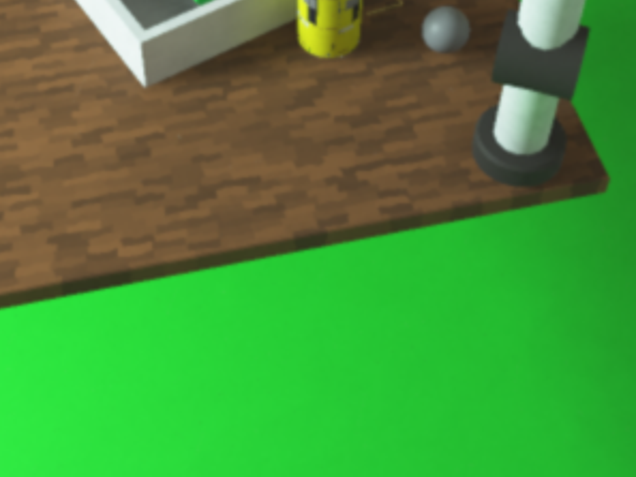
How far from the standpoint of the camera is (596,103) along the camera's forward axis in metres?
2.521

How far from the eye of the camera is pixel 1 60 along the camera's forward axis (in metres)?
1.433

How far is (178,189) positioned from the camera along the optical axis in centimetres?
133.0

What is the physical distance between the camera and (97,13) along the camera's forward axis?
144.4 cm

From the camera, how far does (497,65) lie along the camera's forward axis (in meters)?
1.216

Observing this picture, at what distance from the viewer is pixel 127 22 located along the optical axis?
137.1 centimetres

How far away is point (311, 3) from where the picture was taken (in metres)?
1.380

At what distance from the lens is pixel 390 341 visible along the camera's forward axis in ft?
7.165

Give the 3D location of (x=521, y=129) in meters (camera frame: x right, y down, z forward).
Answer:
(0.218, -0.117, 1.292)

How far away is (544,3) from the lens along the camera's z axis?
1.168 m
